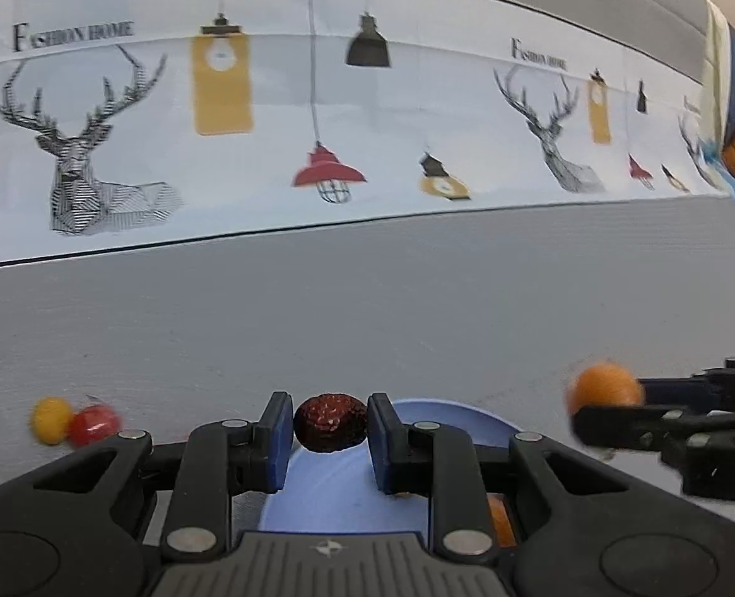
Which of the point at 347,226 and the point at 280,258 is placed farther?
the point at 347,226

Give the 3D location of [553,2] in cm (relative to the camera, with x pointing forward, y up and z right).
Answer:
(57.5, 45.0, 29.6)

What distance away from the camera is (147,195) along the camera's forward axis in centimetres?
39.0

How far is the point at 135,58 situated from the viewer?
379mm

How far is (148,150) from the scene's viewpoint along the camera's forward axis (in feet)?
1.309

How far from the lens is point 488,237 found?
18.80 inches

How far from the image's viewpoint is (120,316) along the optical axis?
0.302 metres

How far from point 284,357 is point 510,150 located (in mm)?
450

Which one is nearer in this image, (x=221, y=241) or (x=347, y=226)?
(x=221, y=241)

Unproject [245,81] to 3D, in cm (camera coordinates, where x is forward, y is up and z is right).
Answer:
(43.3, 22.3, -12.3)

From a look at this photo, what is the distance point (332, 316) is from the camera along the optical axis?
0.354 meters

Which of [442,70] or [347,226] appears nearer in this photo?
[347,226]

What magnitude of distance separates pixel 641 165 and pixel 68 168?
914mm

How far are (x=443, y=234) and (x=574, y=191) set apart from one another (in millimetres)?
286

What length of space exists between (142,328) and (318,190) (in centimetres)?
23.0

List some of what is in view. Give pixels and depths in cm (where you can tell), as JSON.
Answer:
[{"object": "pale blue bowl", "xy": [446, 417]}, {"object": "small yellow fruit", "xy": [50, 419], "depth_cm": 21.5}, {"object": "small red fruit", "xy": [93, 424], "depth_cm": 21.7}, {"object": "grey bedspread", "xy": [346, 310], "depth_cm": 36.1}]

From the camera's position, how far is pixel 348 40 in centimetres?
46.6

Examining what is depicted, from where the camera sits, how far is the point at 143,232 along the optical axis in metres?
0.364
